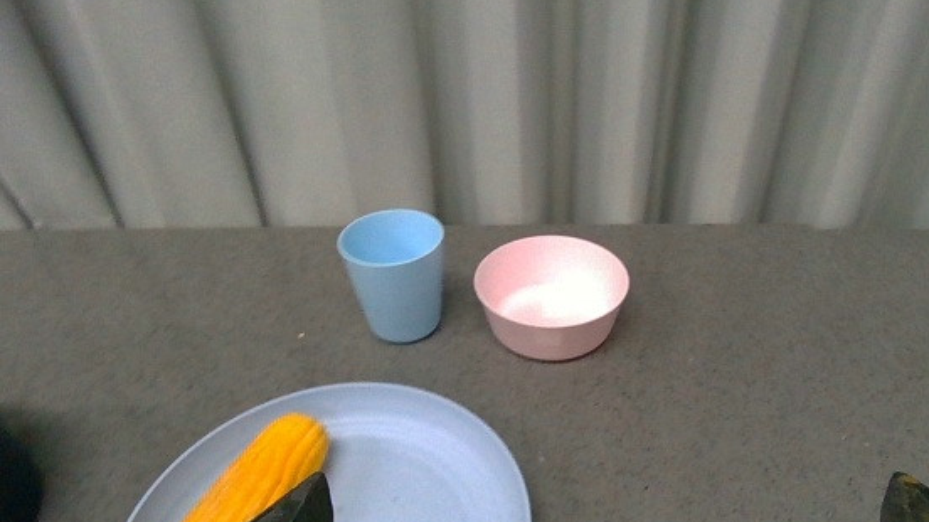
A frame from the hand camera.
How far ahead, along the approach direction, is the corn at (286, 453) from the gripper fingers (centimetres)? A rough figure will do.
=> 23
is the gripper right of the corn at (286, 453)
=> Yes
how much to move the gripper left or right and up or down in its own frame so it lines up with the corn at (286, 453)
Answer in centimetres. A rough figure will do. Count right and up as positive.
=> [-16, -18]
